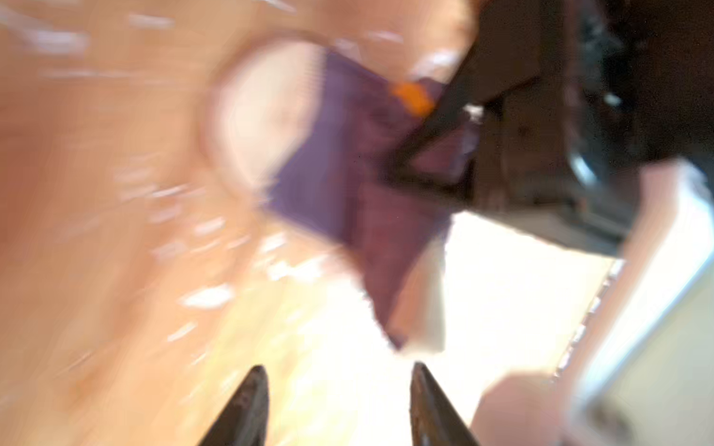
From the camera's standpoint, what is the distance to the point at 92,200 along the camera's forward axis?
0.155 meters

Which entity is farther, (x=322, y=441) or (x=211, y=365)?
(x=322, y=441)

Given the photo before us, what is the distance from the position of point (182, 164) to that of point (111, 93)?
0.046 metres

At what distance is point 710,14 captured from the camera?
59 millimetres

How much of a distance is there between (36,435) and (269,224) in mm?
168

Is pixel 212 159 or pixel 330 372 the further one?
pixel 330 372

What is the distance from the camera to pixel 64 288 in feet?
0.526

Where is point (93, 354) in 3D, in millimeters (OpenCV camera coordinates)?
(-145, 67, 170)

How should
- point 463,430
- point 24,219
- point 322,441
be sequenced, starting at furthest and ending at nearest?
point 322,441 > point 24,219 > point 463,430

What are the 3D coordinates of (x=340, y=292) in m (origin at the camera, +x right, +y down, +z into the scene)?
(-0.010, 0.037, 0.193)

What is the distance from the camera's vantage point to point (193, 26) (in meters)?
0.149

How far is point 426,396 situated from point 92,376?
0.190 m

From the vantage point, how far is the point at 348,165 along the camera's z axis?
0.587 ft

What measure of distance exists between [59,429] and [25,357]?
0.043 metres

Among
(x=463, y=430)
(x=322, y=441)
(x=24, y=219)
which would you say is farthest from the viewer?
(x=322, y=441)

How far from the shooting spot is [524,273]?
0.216 meters

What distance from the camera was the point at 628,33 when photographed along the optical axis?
0.071 meters

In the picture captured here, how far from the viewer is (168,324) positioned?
6.91 inches

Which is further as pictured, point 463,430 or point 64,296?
point 64,296

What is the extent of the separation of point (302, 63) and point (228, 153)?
0.060 m

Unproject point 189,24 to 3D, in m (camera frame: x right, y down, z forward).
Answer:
(-0.085, -0.094, 0.149)

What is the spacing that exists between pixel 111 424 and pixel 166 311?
7.0 cm

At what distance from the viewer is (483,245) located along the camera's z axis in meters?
0.206
